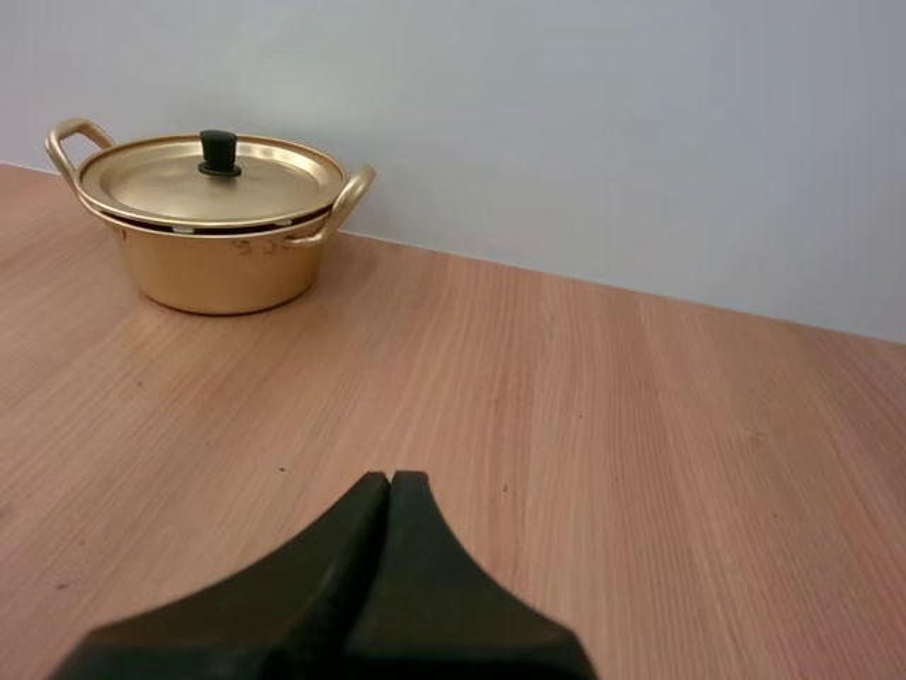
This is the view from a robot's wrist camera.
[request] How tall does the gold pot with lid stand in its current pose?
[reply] It's 9.3 cm tall.
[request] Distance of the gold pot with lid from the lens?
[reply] The camera is 31.1 cm from the gold pot with lid.
